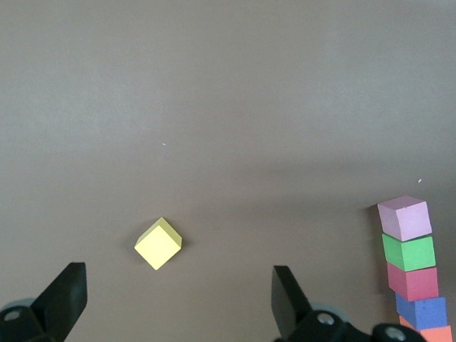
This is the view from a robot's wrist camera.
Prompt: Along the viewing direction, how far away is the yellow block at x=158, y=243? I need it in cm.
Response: 57.9 centimetres.

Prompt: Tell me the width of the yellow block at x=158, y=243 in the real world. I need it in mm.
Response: 78 millimetres.

